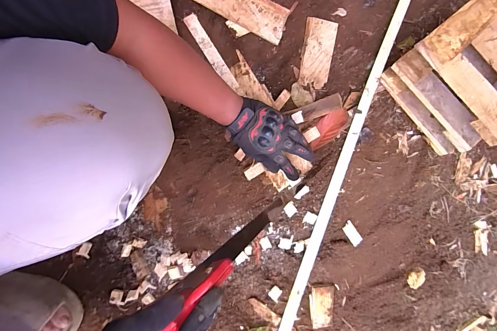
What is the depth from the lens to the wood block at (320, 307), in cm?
61.9
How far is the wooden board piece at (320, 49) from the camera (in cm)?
66.4
